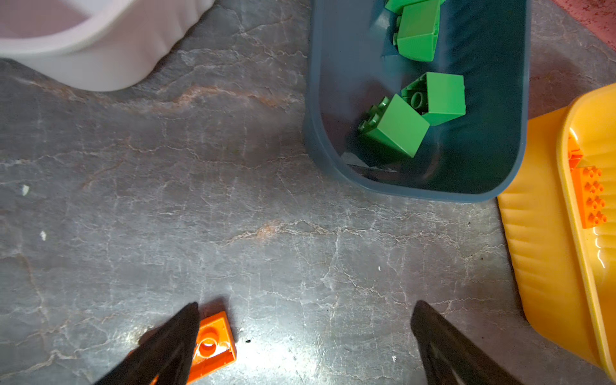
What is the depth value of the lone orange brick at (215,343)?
152 millimetres
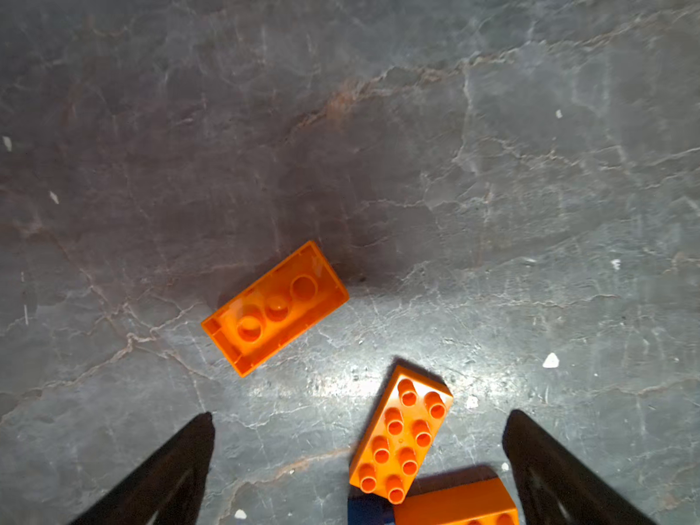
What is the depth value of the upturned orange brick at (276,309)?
141 millimetres
